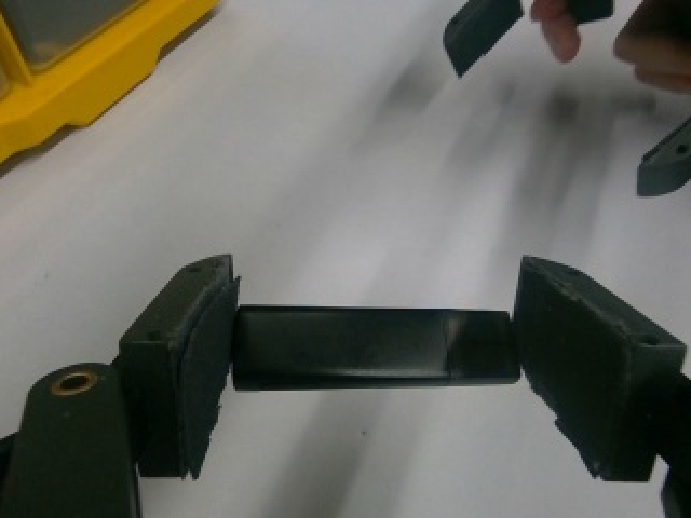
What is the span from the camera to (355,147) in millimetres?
229

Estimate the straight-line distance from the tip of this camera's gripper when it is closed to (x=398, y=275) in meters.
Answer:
0.08

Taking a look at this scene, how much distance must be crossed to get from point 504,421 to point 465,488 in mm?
28

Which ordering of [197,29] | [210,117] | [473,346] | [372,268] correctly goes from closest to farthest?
[473,346] → [372,268] → [210,117] → [197,29]

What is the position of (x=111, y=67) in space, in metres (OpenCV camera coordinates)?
(-0.107, -0.087, 0.210)

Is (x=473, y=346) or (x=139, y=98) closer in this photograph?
(x=473, y=346)

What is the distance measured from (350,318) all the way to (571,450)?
0.12 meters

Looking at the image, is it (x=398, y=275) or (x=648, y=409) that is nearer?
(x=648, y=409)

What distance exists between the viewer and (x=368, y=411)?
16.0cm

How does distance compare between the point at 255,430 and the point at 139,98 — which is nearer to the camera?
the point at 255,430

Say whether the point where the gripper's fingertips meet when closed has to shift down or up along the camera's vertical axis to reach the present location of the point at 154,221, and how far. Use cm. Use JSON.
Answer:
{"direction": "up", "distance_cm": 2.3}

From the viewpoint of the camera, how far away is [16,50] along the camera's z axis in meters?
0.17

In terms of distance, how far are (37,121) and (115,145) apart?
3.1cm

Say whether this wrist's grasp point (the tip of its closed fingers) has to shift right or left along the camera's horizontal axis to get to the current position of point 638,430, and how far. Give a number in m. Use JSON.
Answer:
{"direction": "right", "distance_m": 0.035}

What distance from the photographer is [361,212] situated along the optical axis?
20.8 centimetres

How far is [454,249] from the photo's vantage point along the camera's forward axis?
0.20 m

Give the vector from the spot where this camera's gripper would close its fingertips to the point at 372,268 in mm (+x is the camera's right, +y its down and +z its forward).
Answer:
(4, -4, 79)

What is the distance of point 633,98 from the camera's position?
285 mm

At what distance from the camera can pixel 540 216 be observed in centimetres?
22.2

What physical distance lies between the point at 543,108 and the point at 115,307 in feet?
0.79

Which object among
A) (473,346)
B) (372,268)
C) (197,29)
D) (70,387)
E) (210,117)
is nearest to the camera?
(70,387)

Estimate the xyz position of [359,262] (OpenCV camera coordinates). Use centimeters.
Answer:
(0.6, 0.1, 19.3)

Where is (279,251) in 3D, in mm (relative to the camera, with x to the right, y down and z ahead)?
(-27, -3, 190)

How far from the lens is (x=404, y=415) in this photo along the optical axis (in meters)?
0.16

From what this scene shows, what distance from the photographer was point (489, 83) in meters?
0.27

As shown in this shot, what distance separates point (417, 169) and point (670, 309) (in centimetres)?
12.5

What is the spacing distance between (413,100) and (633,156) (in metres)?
0.12
